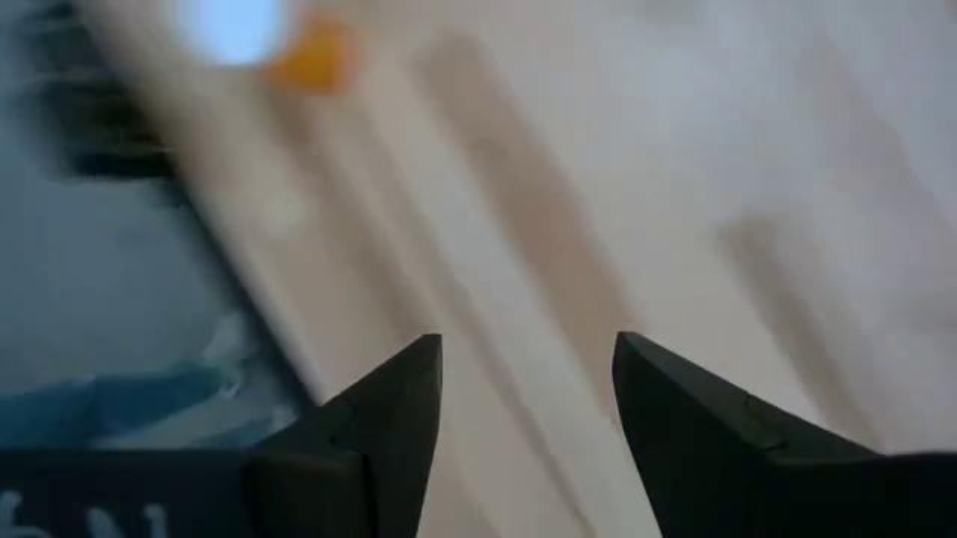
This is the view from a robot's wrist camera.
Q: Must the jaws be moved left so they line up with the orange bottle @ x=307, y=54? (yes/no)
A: Yes.
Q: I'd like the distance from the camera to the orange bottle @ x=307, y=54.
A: About 23.6 cm.
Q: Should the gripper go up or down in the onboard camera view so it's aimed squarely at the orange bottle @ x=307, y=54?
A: Up.
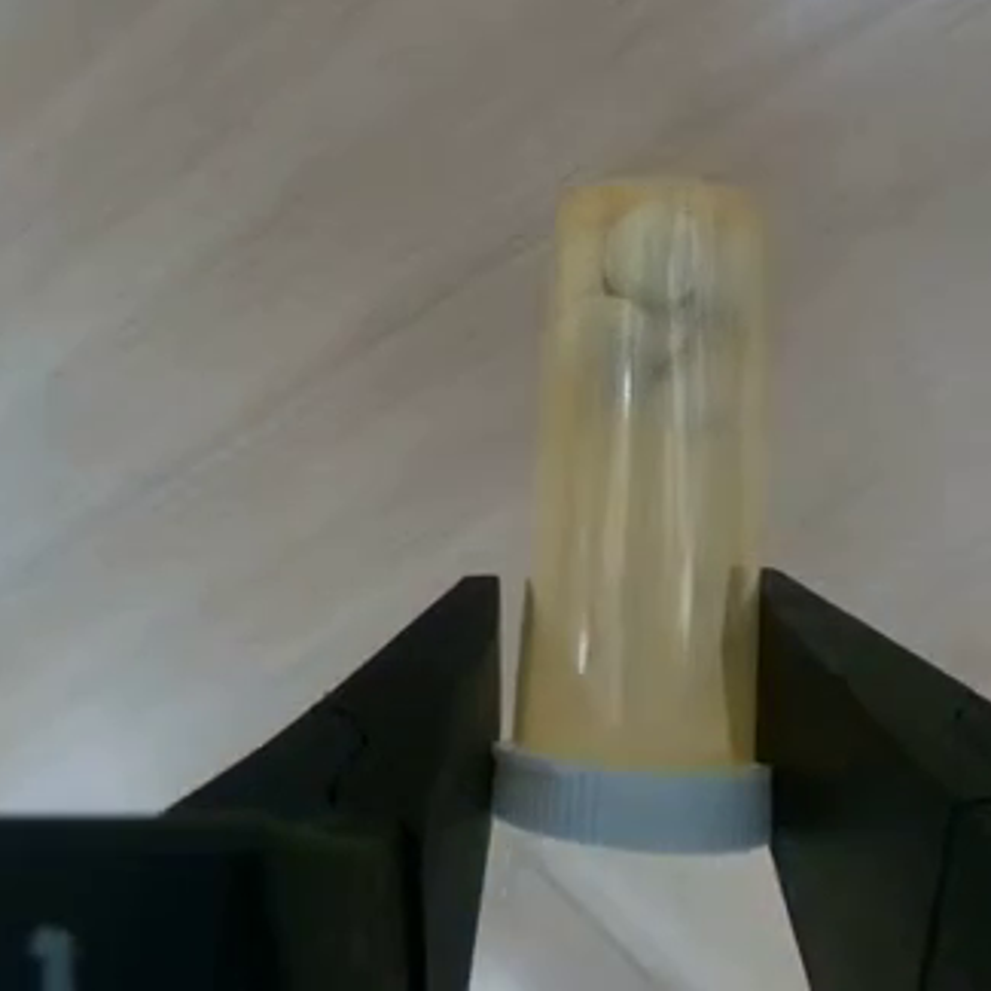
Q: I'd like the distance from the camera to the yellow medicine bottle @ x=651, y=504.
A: About 9.2 cm.
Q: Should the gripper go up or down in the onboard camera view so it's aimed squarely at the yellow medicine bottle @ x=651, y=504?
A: Up.
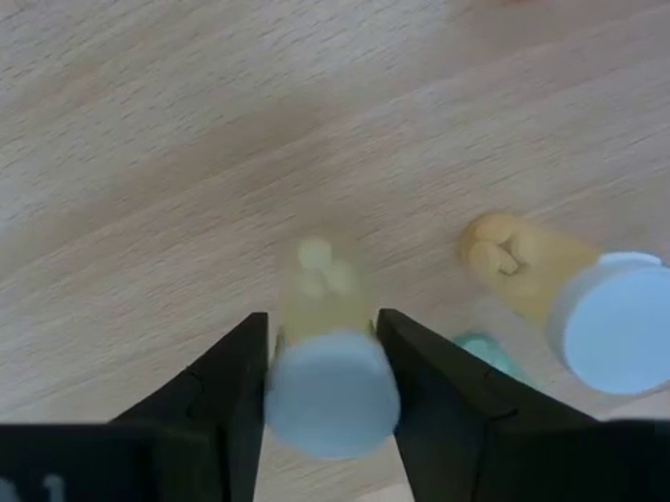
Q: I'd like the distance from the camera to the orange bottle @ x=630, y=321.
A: About 8.4 cm.
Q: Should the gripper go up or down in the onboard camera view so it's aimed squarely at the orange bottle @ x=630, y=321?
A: Up.
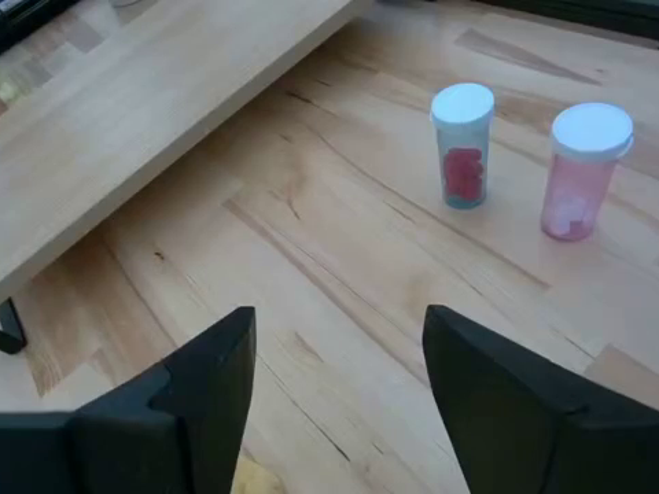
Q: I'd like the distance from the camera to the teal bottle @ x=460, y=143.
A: About 20.2 cm.
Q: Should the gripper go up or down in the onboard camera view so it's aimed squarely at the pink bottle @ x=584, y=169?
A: Up.
